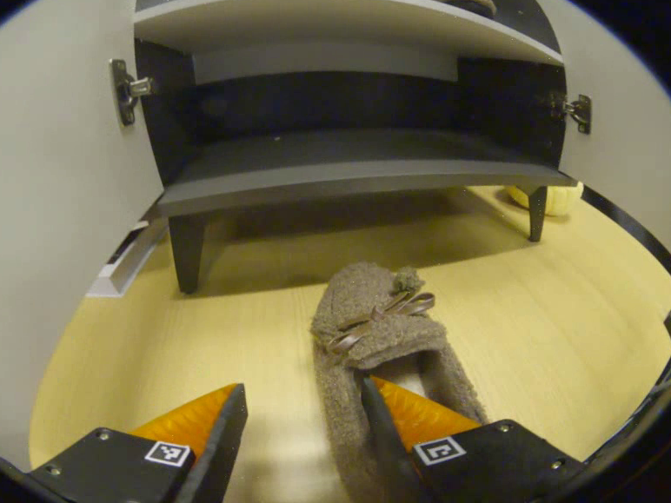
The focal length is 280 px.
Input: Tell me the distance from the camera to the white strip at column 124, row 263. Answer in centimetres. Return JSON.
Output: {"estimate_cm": 25.5}
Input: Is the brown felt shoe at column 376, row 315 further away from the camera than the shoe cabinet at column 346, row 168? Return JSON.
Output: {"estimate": false}
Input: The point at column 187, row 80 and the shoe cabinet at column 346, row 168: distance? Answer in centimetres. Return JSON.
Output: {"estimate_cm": 23.7}
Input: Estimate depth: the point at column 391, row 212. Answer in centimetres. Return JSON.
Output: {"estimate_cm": 38.4}
